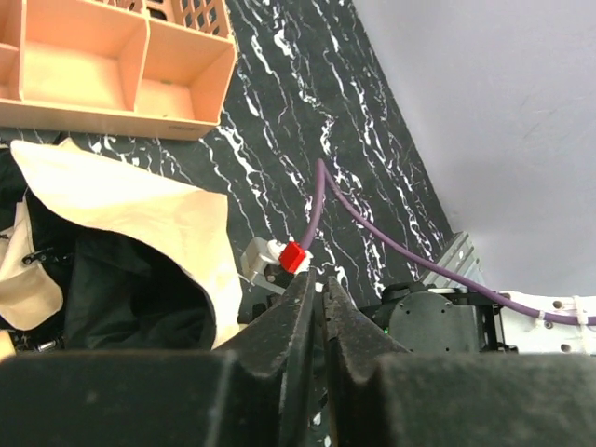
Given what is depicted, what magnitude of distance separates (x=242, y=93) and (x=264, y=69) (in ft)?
0.202

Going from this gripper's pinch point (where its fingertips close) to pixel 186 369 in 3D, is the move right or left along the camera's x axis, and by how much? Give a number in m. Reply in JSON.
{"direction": "left", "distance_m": 0.016}

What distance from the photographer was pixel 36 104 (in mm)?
299

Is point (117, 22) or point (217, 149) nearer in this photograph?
point (117, 22)

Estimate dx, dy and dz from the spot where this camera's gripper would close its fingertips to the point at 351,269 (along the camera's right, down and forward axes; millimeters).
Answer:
(67, 44, 400)

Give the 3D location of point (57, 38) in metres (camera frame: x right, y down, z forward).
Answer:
(-0.185, -0.142, 0.320)

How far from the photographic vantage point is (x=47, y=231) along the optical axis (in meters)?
0.281

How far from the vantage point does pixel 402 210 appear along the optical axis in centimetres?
67.1

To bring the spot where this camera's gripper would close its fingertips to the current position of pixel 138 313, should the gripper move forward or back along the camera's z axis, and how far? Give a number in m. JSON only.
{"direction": "forward", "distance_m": 0.109}

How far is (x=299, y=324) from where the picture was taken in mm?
95

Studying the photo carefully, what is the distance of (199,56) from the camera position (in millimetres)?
384

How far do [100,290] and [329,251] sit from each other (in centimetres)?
31.8

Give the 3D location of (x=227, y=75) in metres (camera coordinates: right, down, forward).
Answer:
(-0.066, -0.140, 0.386)

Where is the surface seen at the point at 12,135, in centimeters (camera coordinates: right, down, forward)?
(-21.9, -6.8, 32.2)

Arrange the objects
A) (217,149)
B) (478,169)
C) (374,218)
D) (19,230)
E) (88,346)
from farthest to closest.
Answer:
(478,169) > (374,218) > (217,149) > (19,230) > (88,346)

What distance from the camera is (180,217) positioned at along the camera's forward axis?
275 millimetres

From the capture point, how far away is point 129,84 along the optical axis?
0.350 m

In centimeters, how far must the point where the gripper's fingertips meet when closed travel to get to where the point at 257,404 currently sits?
10.1

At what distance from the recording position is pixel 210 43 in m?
0.367

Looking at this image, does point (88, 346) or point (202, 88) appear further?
point (202, 88)

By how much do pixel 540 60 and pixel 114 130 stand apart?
0.607 meters

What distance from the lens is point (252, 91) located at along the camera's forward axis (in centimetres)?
50.3

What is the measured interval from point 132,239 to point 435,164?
2.062ft

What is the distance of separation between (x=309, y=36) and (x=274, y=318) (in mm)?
594

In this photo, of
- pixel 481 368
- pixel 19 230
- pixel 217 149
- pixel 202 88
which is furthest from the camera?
pixel 217 149

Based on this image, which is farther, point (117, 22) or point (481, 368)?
point (117, 22)

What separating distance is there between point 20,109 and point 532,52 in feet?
2.171
